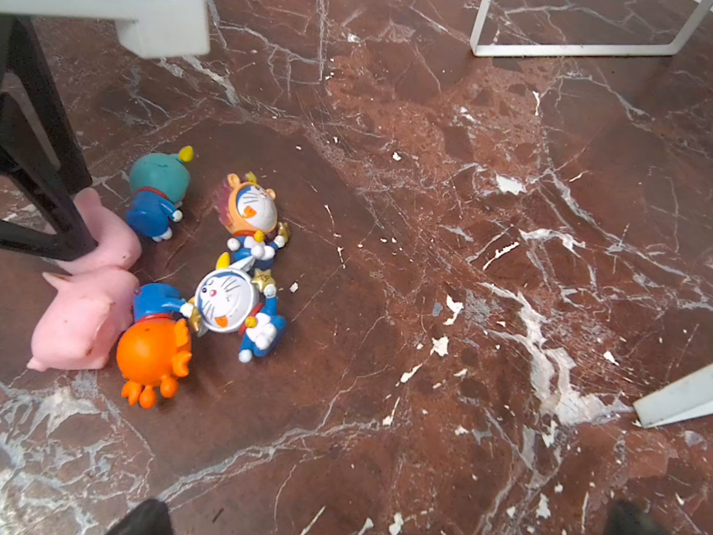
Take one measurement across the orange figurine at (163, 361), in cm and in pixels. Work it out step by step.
Real size ≈ 2.9 cm
Endpoints: (118, 363), (189, 360)
Size in pixels = √((189 − 118)² + (363 − 360)²) = 71 px
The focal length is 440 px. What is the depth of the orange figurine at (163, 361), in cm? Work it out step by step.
Depth = focal length × real size / size in pixels = 440 × 2.9 / 71 = 18.0 cm
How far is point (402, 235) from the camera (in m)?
0.263
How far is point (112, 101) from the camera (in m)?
0.285
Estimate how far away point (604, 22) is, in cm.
41.9
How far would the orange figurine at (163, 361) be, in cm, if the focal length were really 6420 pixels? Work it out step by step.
Depth = focal length × real size / size in pixels = 6420 × 2.9 / 71 = 262.2 cm
